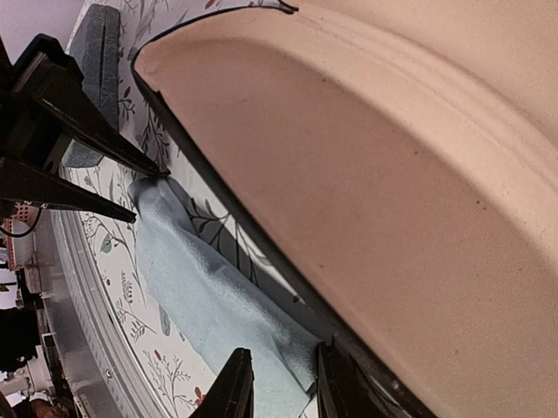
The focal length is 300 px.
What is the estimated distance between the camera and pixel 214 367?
0.424 ft

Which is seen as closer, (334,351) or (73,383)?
(334,351)

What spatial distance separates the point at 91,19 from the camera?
0.647 ft

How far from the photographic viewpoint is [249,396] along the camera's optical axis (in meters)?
0.075

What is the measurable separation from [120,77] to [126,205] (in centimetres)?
10.9

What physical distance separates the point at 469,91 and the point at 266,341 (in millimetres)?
108

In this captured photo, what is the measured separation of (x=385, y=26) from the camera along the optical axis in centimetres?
8.0

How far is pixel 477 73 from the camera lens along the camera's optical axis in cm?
6.5

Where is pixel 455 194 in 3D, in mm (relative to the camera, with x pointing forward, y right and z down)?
(64, 43, -3)

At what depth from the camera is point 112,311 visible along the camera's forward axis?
218 mm

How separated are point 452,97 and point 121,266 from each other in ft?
0.727

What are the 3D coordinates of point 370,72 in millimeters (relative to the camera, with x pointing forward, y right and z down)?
(82, 28, -41)

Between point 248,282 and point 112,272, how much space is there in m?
0.158

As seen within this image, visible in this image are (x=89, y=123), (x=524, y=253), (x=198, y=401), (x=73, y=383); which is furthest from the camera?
(x=73, y=383)

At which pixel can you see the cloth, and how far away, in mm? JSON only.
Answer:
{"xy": [205, 288], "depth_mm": 126}

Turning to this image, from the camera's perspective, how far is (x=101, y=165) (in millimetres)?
223

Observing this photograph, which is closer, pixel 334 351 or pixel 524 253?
pixel 524 253

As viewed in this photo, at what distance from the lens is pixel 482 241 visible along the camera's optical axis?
59 mm
